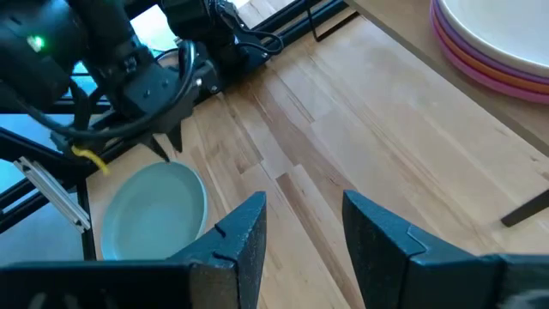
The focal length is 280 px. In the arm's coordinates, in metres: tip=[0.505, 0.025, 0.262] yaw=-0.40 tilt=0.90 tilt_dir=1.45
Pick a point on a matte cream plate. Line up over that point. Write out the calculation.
Matte cream plate: pixel (502, 26)
Spot straight below the gripper: (362, 271)
Gap right in the picture ~ 0.139 m
Gap up in the picture ~ 0.153 m
Picture right, in the arm's axes = (cos(yaw), sin(yaw)) = (cos(-0.40), sin(-0.40)) = (0.921, -0.389)
Picture up, in the arm's axes = (-sin(yaw), cos(yaw)) = (0.389, 0.921)
Move = gap right * picture right + gap up * picture up = 0.139 * (0.921, -0.389) + 0.153 * (0.389, 0.921) = (0.188, 0.087) m
Target = tip + move = (0.505, 0.025) + (0.188, 0.087) = (0.693, 0.112) m
Length of the move = sqrt(0.188**2 + 0.087**2) = 0.207 m
Lined up already (within 0.02 m)? 0.207 >= 0.02, so no
